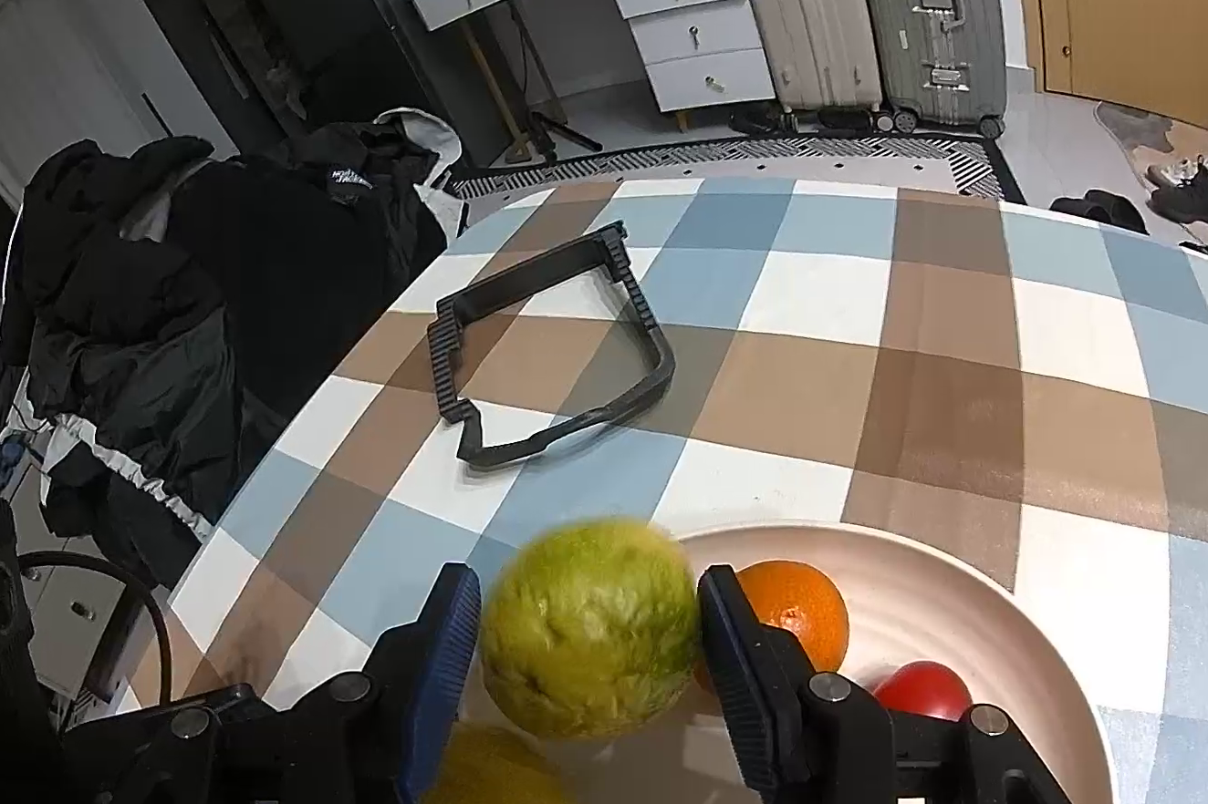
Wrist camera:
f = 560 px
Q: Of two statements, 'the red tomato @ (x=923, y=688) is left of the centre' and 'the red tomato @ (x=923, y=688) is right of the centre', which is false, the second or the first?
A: The first
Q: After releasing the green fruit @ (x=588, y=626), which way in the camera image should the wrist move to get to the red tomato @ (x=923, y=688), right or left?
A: Right
